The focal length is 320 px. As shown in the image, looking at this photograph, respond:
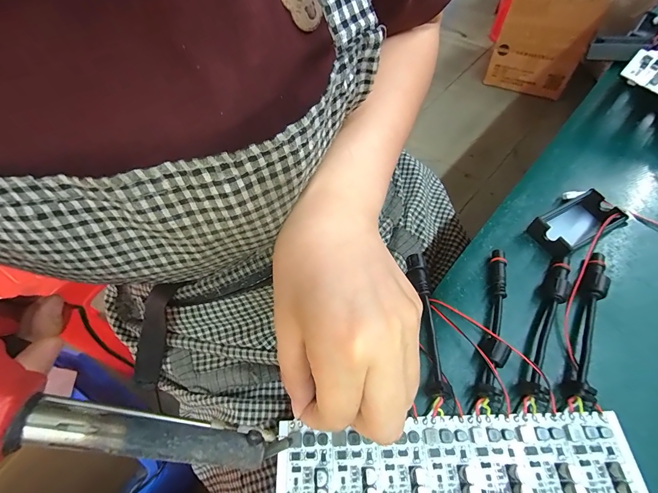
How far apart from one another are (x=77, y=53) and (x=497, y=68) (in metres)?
1.592

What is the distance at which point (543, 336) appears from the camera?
0.194m

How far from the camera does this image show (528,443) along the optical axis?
16.2 cm

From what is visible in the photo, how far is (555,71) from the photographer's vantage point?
1.241 metres

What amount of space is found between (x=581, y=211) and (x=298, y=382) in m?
0.233

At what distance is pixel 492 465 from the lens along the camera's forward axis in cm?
15.9

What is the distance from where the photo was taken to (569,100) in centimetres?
136.7

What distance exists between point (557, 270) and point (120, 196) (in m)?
0.246

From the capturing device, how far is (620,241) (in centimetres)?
22.4

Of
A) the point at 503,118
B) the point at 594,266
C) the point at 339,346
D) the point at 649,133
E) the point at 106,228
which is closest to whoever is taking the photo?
the point at 339,346

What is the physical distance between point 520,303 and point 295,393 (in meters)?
0.150

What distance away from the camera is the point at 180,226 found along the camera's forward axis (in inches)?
5.71

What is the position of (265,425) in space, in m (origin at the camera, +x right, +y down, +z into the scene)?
(-0.056, 0.160, 0.284)

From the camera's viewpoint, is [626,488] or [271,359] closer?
[626,488]

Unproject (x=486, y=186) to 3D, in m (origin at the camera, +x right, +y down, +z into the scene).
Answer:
(0.552, -0.211, 1.118)

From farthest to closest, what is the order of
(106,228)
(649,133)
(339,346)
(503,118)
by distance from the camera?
1. (503,118)
2. (649,133)
3. (106,228)
4. (339,346)

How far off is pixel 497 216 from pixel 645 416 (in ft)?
0.452

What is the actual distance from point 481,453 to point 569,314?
0.328 ft

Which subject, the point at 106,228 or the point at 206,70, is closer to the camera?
the point at 206,70

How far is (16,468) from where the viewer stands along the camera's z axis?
661mm

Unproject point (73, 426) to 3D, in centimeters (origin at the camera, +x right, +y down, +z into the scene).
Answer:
(-9.2, 6.5, 11.5)

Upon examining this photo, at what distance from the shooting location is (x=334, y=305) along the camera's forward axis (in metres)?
0.129
